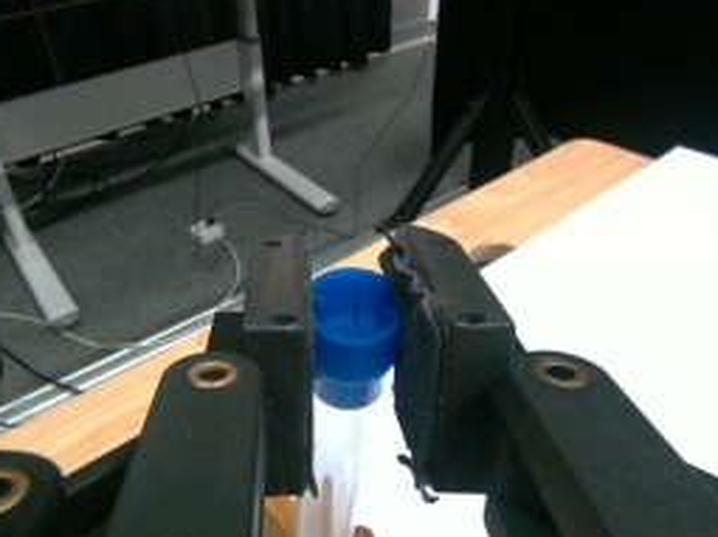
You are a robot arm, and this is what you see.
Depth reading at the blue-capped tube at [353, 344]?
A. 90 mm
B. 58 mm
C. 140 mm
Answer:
A
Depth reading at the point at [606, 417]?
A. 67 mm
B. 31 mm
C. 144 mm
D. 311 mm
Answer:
A
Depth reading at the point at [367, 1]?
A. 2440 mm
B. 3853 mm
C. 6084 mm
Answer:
A
